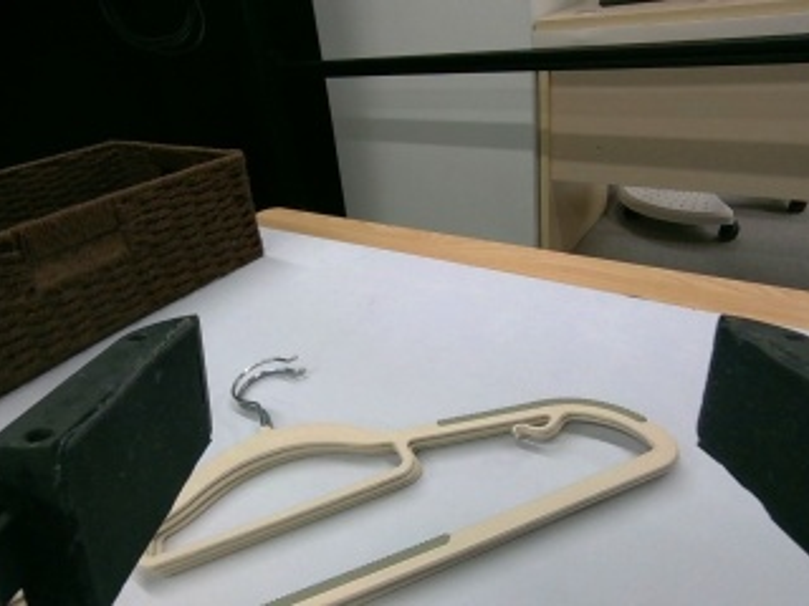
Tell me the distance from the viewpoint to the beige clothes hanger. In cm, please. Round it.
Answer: 34 cm
